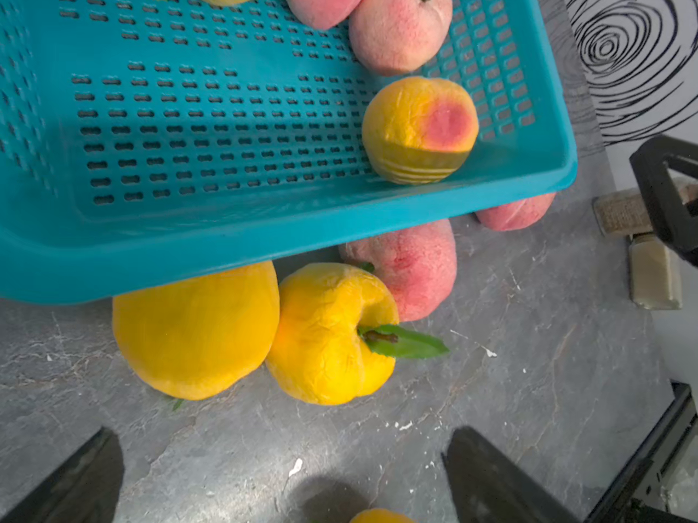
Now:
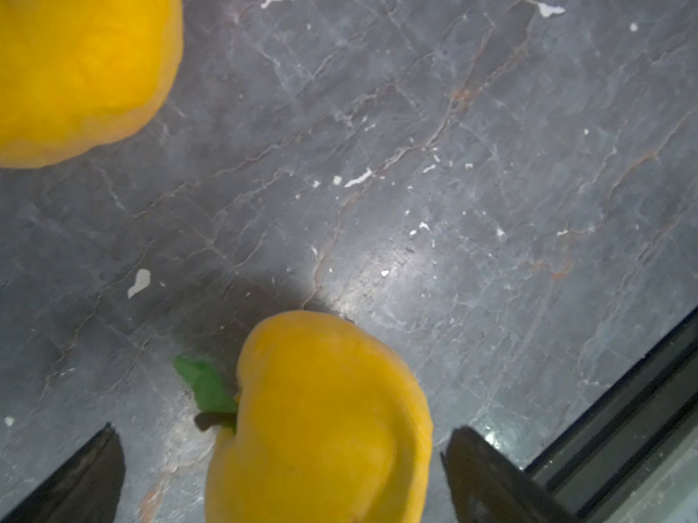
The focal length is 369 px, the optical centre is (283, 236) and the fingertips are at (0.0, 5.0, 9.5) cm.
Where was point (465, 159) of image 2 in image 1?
[453, 426]
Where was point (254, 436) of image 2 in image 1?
out of view
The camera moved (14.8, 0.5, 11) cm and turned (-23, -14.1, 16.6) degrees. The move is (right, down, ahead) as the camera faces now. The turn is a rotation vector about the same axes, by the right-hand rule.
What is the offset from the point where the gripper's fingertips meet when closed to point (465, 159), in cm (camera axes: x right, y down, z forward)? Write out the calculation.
Same point in image 1: (453, 426)
Lens distortion: small
With the camera's turn undone = (453, 426) rotated by (23, 14.1, -16.6) degrees = (587, 210)
Parallax in x = 587 − 465 = 122 px
Pixels from centre = 587 − 283 = 304 px
Depth = (focal length × move right − pixels from centre × move ahead) / parallax = (369 × 14.8 − 304 × 11) / 122 = (5461.2 − 3344) / 122 = 2117.2 / 122 = 17.4 cm
Right of the camera ≈ 8.6 cm
Down from the camera ≈ -3.4 cm
From the fingertips = (right, down, depth) − fingertips = (8.6, -3.4, 17.4) − (0.0, 5.0, 9.5) = (8.6, -8.4, 7.9) cm
Between the fingers? no
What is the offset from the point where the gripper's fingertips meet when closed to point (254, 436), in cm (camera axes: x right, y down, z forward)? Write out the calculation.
Same point in image 1: out of view, so can't triangulate
Depth by eye ≈ 9.9 cm
Right of the camera ≈ -0.8 cm
Down from the camera ≈ 5.1 cm
From the fingertips = (right, down, depth) − fingertips = (-0.8, 5.1, 9.9) − (0.0, 5.0, 9.5) = (-0.8, 0.1, 0.4) cm
Between the fingers? yes
